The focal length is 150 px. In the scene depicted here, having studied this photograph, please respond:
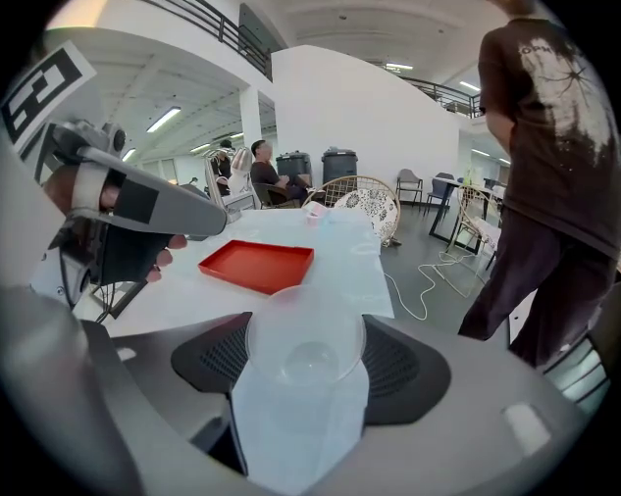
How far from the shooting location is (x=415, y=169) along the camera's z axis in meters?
2.35

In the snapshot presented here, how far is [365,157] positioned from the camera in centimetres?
245.6

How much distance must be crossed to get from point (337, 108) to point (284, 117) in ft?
3.46

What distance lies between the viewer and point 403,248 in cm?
142.2

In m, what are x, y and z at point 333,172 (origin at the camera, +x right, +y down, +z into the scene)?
(0.364, -1.211, 2.192)

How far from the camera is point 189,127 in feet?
8.88

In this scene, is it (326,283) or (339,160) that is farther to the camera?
(339,160)

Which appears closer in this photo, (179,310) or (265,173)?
(179,310)

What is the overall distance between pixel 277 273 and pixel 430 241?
1950 millimetres

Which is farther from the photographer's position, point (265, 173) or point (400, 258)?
point (265, 173)

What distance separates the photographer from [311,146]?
2.54 m

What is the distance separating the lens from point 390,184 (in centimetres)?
260.0

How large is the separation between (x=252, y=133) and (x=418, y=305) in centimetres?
309.2

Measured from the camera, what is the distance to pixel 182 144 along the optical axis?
353.1 cm

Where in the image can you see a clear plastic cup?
(304, 358)

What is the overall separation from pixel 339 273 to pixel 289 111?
345.9 centimetres

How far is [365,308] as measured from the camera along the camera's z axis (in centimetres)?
16.0

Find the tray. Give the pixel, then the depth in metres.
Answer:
[256,264], 0.245 metres

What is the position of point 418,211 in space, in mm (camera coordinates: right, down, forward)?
(2044, -682, 2413)
